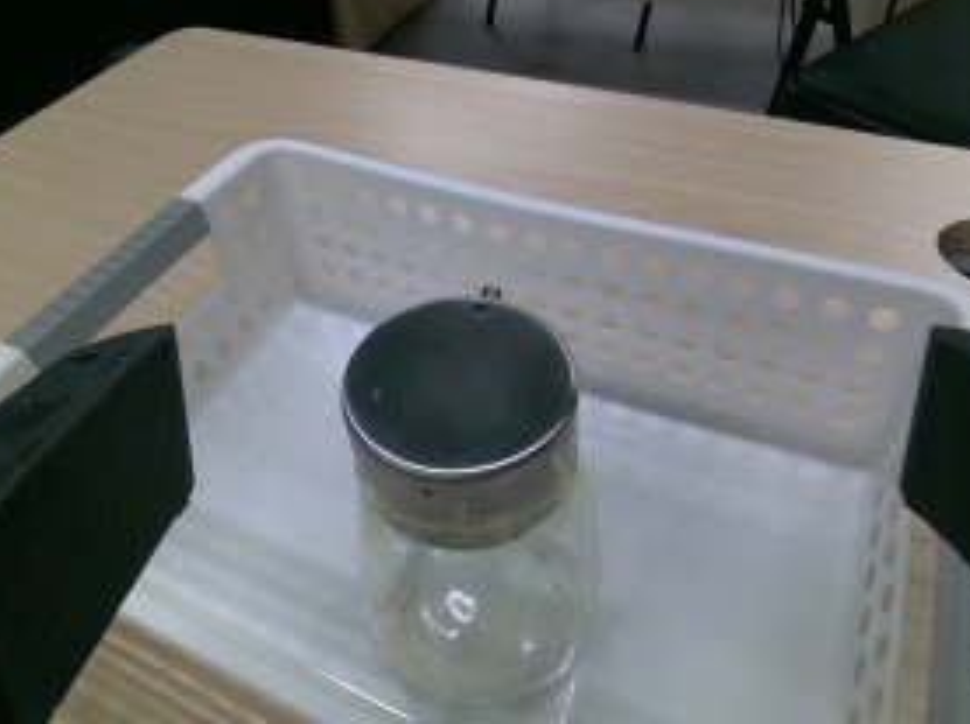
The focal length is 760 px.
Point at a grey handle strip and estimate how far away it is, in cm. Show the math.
Position in the image: (106, 288)
Edge pixels: (30, 355), (201, 210)
Size in the image = sqrt((201 - 30)**2 + (355 - 210)**2) = 224 px
True size ~ 7.7 cm
Distance from the camera = focal length * true size / size in the image = 760 * 7.7 / 224 = 26.1 cm
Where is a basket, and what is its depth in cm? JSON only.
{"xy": [747, 344], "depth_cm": 25.5}
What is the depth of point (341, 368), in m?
0.311
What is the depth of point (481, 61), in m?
1.919
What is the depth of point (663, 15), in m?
2.036
